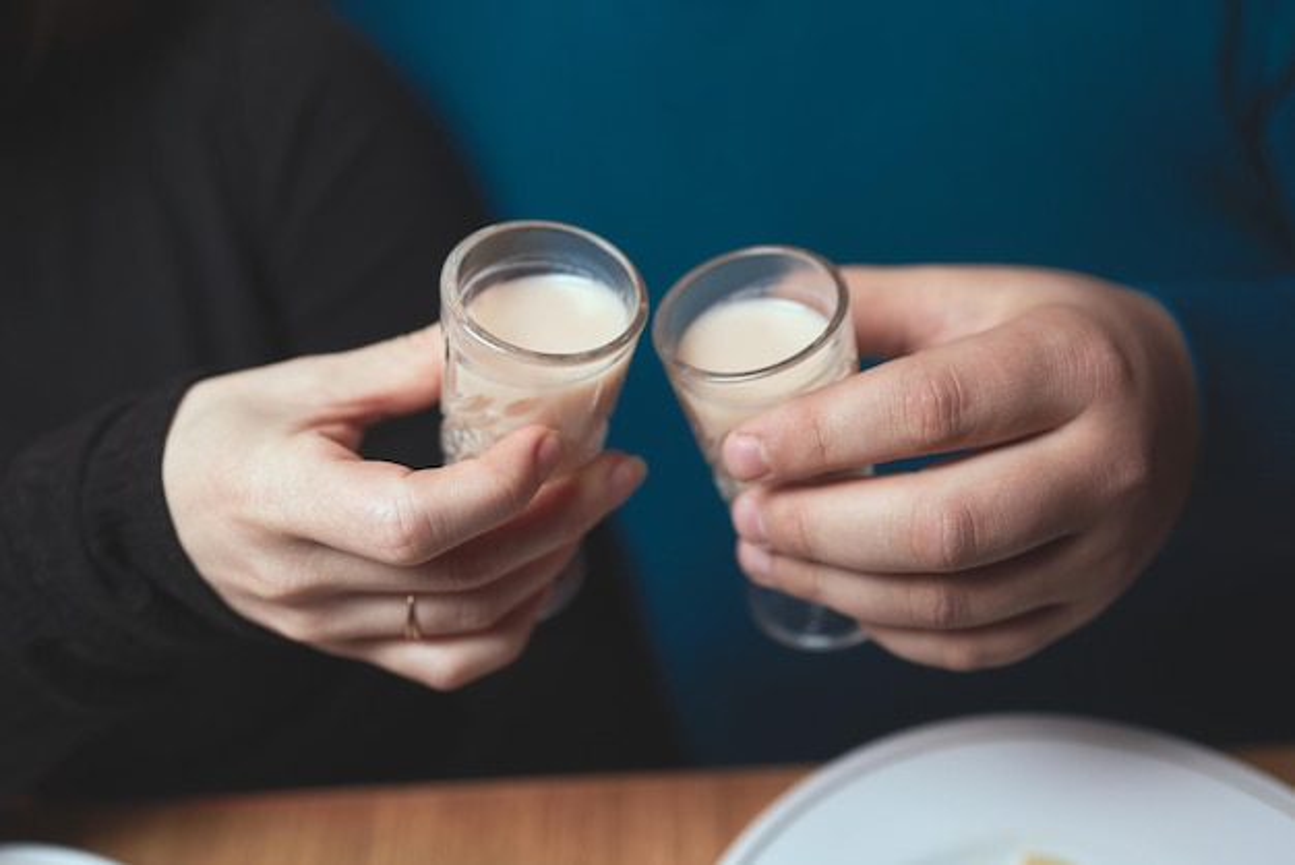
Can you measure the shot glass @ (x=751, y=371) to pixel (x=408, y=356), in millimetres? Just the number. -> 78
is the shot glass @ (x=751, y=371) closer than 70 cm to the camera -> Yep
